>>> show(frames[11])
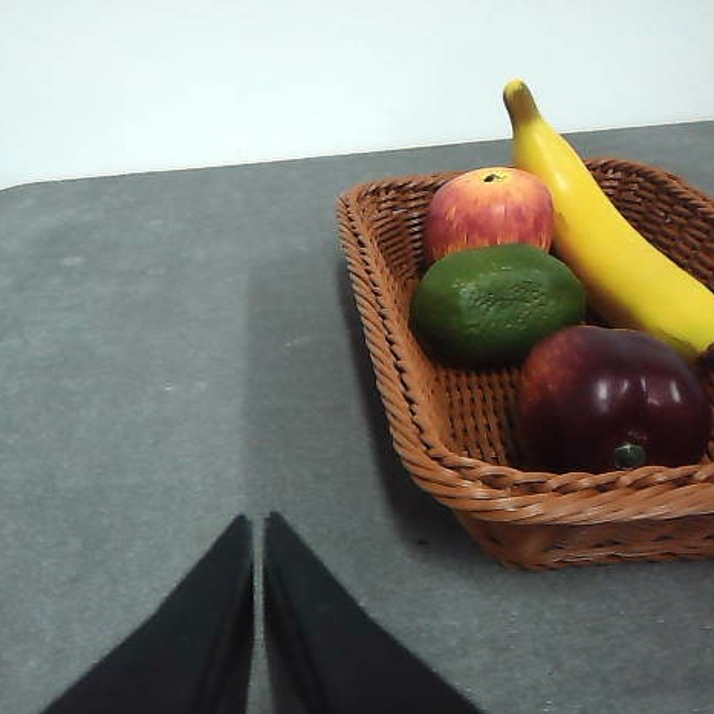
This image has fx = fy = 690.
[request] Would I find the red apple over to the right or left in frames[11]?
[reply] right
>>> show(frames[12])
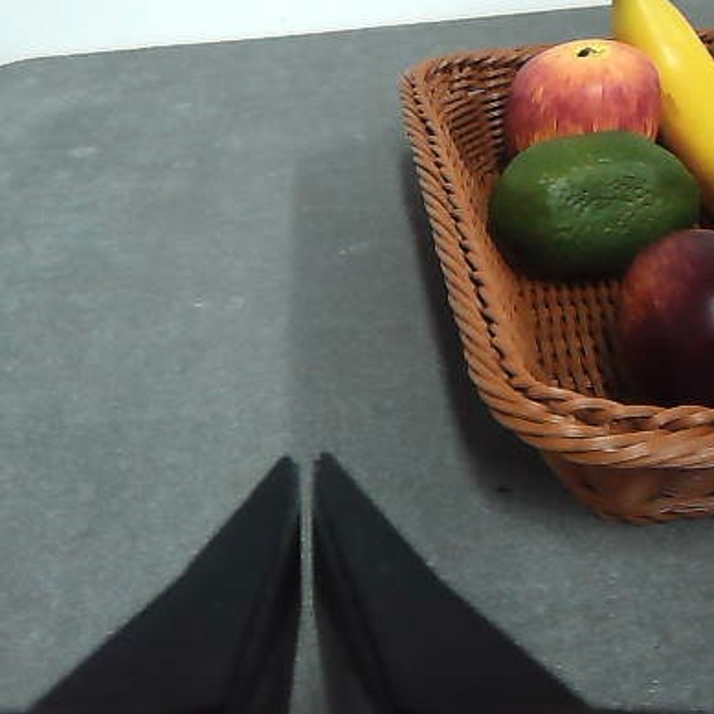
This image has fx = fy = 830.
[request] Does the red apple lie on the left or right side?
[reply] right
